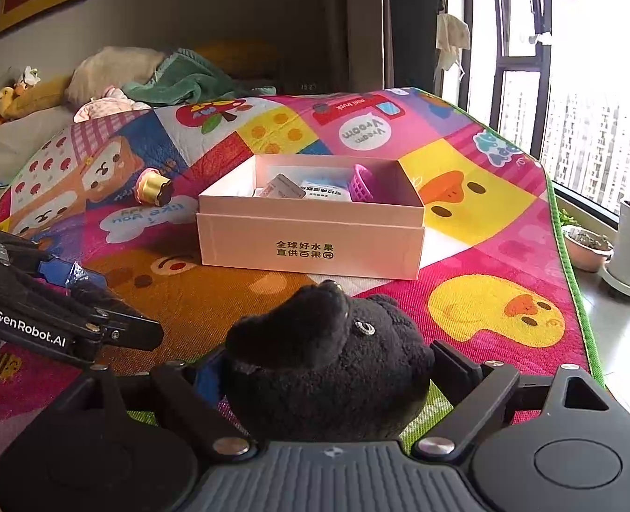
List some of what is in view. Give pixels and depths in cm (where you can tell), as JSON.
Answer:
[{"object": "green blanket", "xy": [189, 77], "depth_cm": 93.7}, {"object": "pink basket", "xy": [364, 184], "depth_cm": 39.1}, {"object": "black plush toy", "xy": [329, 366]}]

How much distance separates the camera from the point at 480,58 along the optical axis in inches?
110.03

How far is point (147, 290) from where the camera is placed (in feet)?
0.93

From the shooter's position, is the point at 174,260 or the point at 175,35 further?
the point at 175,35

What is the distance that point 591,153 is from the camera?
1.79 m

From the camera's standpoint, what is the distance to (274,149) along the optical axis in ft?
1.73

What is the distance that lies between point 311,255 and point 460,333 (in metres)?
0.14

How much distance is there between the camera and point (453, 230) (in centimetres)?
41.6

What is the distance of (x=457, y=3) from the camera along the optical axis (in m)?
2.74

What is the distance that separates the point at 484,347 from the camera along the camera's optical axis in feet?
0.74

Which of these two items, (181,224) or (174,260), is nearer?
(174,260)

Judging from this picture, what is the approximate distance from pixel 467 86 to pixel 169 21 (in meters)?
3.07

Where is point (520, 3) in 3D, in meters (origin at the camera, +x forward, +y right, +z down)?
(2.042, 1.758, -2.245)

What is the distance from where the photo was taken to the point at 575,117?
1.87m

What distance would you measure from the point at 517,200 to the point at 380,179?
219 millimetres

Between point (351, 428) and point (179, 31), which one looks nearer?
point (351, 428)

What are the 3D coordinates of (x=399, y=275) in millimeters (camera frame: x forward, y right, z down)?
(302, 75, 17)

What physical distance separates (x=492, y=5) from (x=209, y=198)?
3583 millimetres
